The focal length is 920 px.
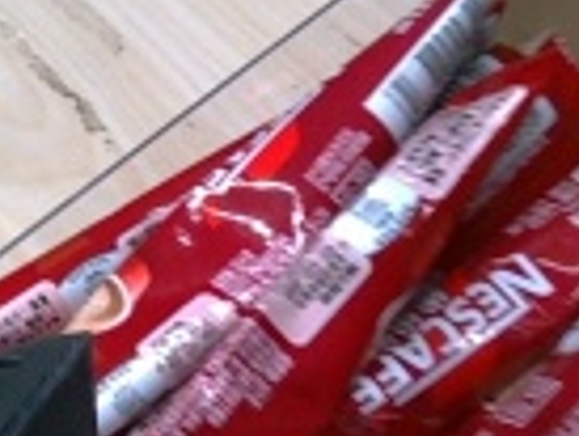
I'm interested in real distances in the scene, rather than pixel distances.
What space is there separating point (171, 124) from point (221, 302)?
0.138 meters

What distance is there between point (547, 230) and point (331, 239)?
0.041 meters

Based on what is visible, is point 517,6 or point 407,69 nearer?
point 407,69

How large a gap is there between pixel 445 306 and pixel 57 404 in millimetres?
80

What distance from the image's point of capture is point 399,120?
167mm

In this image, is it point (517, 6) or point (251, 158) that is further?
point (517, 6)

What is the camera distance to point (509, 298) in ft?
0.487

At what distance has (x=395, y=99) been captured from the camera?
0.167m

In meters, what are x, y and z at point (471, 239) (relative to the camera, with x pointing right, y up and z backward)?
(0.031, -0.004, -0.158)

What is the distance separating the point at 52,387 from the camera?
0.275 feet

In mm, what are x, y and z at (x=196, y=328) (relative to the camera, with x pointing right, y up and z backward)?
(-15, -18, -152)

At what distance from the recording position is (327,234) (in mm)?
139

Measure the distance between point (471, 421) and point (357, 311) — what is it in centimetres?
2.4

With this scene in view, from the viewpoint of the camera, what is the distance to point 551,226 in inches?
6.13

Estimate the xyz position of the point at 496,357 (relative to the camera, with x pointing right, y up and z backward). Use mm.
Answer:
(33, -22, -145)

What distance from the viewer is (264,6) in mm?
318

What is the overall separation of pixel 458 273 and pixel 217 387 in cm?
4.8

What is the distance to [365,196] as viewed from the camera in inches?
5.59

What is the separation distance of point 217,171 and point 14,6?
202 millimetres

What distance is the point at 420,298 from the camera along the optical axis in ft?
0.497
